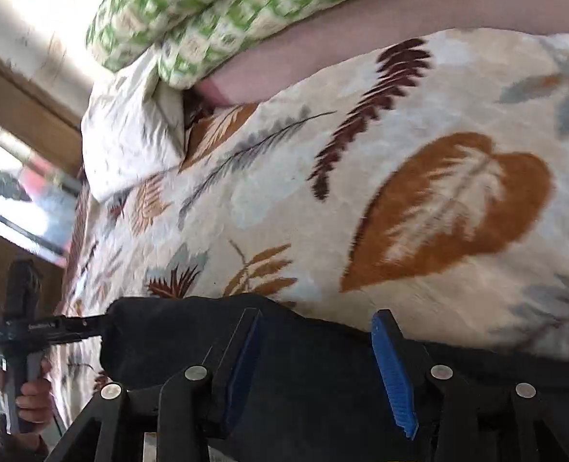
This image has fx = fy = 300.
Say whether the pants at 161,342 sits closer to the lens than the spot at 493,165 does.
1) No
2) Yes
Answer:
1)
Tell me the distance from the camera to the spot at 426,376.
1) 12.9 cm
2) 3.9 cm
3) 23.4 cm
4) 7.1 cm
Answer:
4)
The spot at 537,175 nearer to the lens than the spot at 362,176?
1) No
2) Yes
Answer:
2)
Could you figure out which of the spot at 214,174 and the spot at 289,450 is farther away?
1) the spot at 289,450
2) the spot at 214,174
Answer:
2)
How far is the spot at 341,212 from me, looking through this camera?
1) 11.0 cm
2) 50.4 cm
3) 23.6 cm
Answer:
3)
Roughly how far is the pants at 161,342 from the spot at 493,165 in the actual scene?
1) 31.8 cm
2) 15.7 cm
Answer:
1)
